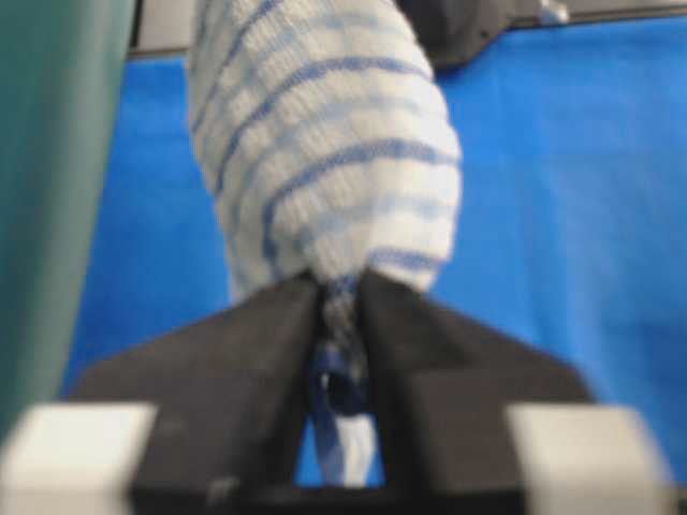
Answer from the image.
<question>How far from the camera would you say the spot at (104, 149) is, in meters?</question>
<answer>0.740m</answer>
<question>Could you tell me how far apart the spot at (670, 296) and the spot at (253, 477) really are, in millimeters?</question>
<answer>592mm</answer>
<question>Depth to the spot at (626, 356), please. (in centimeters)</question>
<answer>57.8cm</answer>
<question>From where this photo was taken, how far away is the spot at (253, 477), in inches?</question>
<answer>3.7in</answer>
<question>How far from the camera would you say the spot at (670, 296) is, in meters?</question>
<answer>0.600m</answer>
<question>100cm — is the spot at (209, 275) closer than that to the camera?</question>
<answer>yes</answer>
